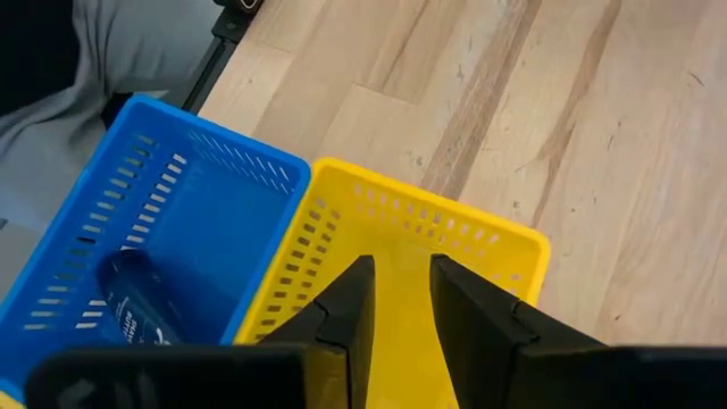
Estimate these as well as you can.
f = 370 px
If this photo were placed immediately to the left of another photo, would the blue basket @ (187, 192) be closer to the join than to this photo's outer edge? no
After spinning the image a full circle, would the blue basket @ (187, 192) lie right or left of centre? left
